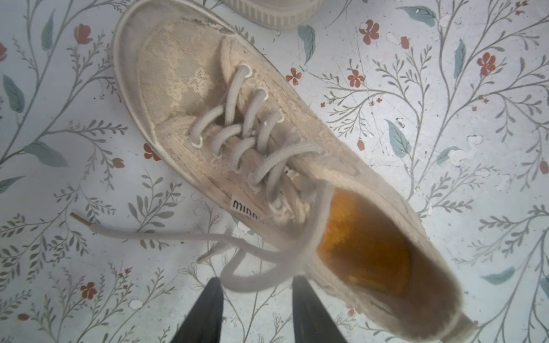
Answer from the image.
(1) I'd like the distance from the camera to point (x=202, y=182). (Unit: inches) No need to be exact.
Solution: 5 in
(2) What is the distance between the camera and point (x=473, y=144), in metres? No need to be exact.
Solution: 0.17 m
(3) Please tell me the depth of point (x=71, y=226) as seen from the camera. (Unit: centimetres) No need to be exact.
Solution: 17 cm
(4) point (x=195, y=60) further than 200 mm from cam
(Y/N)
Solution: N
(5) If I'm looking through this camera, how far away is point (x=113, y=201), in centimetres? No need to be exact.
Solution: 17 cm
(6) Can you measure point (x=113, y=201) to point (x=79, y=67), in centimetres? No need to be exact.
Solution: 10 cm
